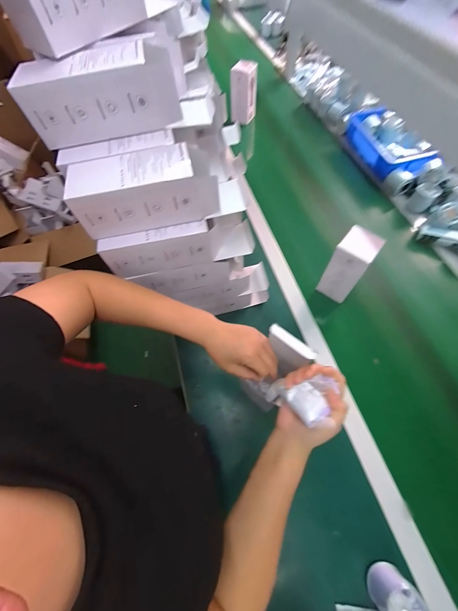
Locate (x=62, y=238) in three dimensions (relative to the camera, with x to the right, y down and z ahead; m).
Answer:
(-0.894, -0.360, 1.314)

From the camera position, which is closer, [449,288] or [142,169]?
[142,169]

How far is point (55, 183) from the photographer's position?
128.9 cm

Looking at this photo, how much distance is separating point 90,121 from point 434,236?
0.820 metres

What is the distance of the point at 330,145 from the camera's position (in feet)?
3.132

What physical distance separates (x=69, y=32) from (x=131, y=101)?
3.98 inches

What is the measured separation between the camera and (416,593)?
34.3 cm

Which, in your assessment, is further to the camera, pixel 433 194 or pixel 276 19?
pixel 276 19

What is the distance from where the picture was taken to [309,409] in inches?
11.39

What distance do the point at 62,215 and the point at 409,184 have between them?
1.522m

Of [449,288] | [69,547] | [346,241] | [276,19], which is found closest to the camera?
[69,547]

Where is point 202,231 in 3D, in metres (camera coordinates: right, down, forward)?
(-0.039, -0.110, 0.364)

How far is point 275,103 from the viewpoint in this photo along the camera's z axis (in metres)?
1.074

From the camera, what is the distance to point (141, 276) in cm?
41.8

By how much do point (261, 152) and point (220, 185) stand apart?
32.05 inches

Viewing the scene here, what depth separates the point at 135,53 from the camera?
0.983 ft

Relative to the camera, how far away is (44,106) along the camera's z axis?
0.299 m

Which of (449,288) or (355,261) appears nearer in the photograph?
(355,261)

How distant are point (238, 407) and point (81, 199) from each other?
45.1 cm

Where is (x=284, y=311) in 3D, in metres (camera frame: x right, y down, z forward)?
(0.130, 0.013, 0.574)

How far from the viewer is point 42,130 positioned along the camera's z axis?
1.065 ft

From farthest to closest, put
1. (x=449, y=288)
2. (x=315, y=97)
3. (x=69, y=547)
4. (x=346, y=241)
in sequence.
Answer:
(x=315, y=97)
(x=449, y=288)
(x=346, y=241)
(x=69, y=547)

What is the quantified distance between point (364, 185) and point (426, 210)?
243mm
